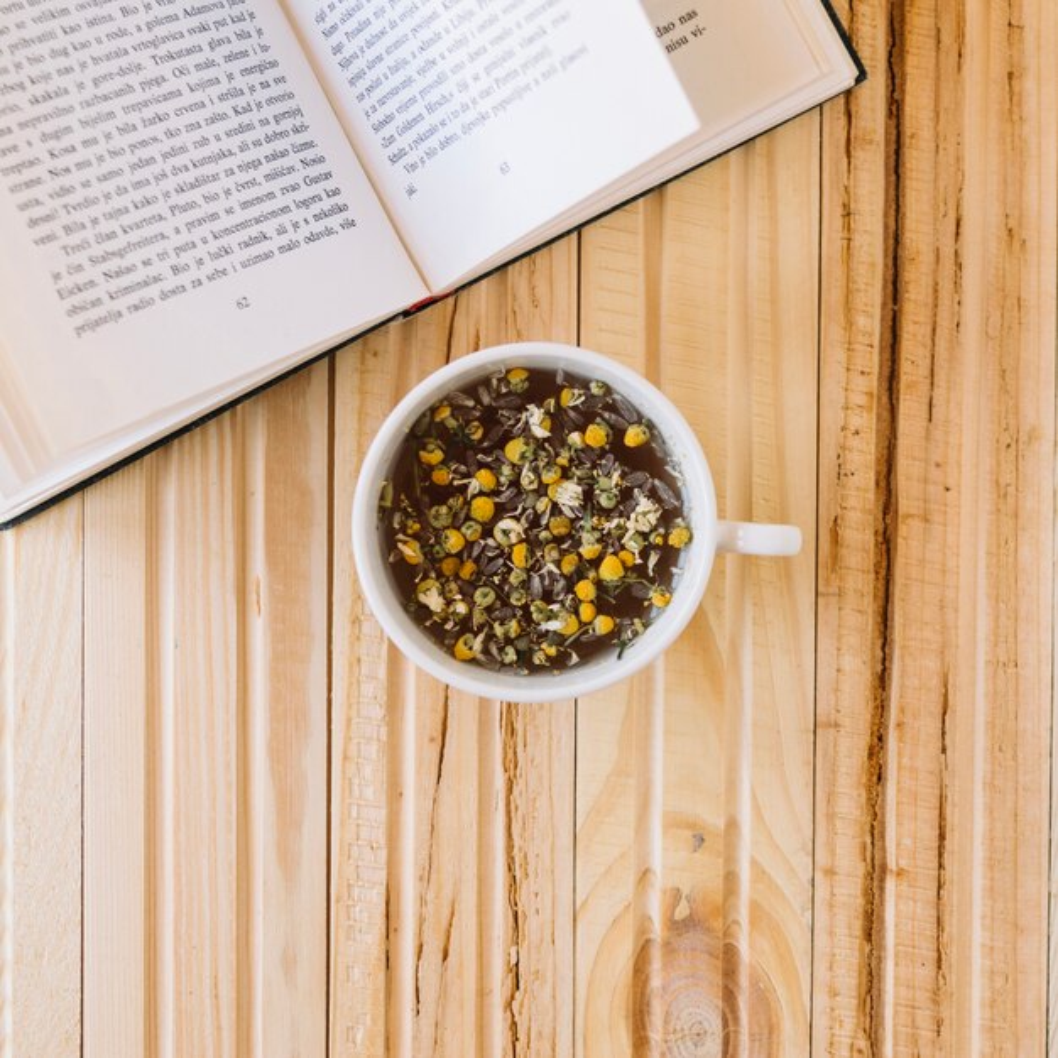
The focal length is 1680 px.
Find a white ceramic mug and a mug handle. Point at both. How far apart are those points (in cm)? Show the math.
White ceramic mug: at (692, 501), depth ≈ 45.8 cm
Mug handle: at (758, 538), depth ≈ 45.1 cm
Difference across the image ≈ 2.0 cm
Depth difference = 45.8 - 45.1 = 0.7 cm
Total distance = sqrt(difference across the image^2 + depth difference^2) = sqrt(2.0^2 + 0.7^2) = 2.1 cm
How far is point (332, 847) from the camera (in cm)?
49.7
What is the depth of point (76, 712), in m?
0.495
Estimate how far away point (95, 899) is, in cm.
49.5
